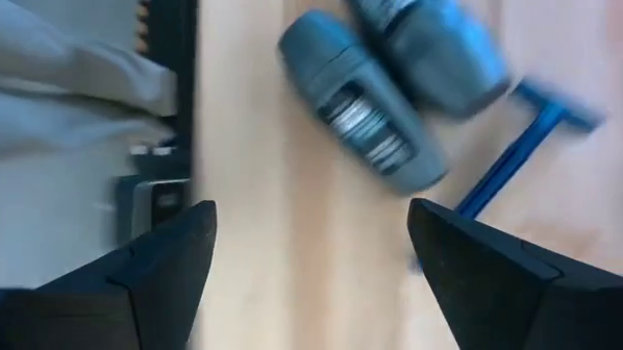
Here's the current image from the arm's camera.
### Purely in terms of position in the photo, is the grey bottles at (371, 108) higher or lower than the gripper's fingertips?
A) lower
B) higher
B) higher

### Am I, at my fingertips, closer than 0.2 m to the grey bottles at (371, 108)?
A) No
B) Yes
B) Yes

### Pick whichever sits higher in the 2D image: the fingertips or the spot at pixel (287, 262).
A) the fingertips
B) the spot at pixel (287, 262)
A) the fingertips

